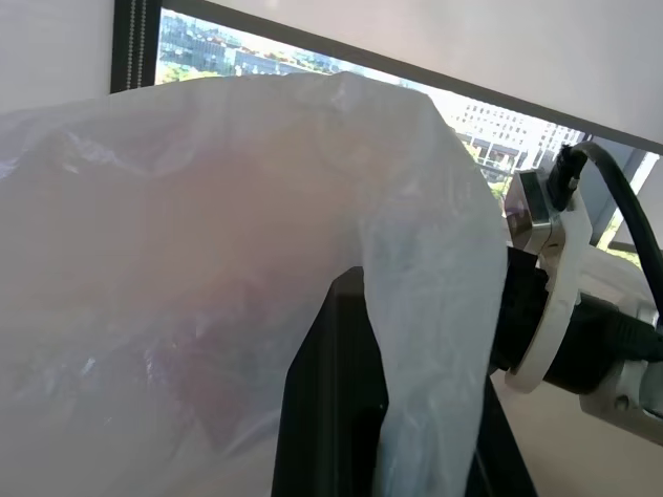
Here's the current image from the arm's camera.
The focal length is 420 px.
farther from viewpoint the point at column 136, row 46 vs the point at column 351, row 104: point at column 136, row 46
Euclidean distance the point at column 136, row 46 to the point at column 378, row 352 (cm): 71.3
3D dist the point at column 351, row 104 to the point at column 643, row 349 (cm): 14.7
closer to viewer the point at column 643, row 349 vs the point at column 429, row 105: point at column 429, row 105
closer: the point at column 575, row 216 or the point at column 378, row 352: point at column 378, row 352
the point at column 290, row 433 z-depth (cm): 6.0
